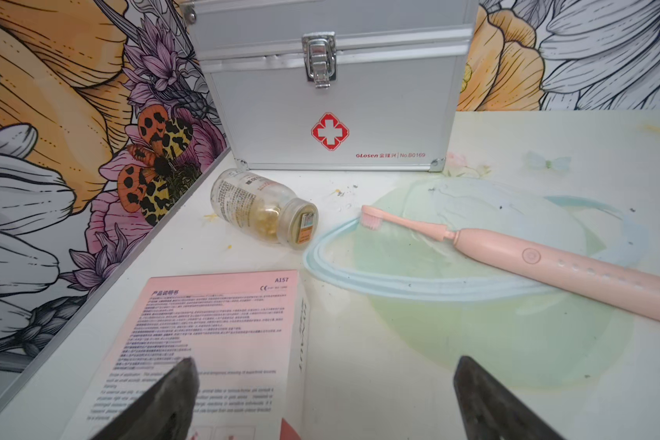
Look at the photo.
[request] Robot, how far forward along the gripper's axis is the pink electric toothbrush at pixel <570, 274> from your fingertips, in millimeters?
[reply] ~76 mm.
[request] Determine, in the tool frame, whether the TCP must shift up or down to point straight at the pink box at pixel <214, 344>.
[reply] Down.
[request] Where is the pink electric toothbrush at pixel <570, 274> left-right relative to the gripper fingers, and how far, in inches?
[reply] Right: 6.2 in.
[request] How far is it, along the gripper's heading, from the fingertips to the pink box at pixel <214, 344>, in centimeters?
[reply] ~3.2 cm.
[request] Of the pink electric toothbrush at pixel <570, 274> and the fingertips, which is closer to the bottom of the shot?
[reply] The fingertips.
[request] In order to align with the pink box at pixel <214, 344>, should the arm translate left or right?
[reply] Left.
